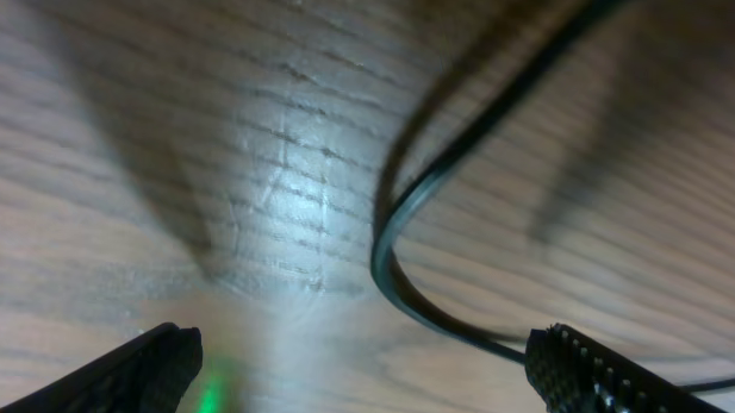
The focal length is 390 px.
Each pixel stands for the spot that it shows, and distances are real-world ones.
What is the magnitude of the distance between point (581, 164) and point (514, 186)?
0.02 metres

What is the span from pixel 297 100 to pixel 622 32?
61 mm

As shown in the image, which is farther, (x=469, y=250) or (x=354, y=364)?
(x=354, y=364)

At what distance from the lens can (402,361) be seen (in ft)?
0.48

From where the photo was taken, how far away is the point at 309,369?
0.14 m

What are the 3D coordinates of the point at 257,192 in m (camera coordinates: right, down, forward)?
(-0.025, -0.003, 0.087)

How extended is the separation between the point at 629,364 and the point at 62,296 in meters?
0.14

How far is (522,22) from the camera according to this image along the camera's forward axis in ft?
0.22

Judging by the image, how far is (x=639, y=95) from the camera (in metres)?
0.08

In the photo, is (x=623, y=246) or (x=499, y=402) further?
(x=499, y=402)

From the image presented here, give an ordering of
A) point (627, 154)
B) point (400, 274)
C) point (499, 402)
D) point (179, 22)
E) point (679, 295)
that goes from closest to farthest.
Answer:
point (179, 22) < point (627, 154) < point (400, 274) < point (679, 295) < point (499, 402)

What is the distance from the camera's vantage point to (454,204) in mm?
94

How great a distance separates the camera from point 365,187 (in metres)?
0.09

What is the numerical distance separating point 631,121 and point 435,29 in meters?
0.05

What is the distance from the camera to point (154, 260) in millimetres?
99

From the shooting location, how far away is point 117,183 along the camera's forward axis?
0.08 m

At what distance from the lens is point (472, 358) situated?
0.15 metres

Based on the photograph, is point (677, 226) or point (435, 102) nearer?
point (435, 102)

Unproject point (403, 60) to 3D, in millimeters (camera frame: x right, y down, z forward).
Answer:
(6, -26, 70)

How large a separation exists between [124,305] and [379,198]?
0.268 feet

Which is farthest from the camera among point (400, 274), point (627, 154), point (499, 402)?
point (499, 402)

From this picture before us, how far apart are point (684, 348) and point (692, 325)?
0.02m

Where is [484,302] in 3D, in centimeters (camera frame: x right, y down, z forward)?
(3.7, 3.1, 12.4)
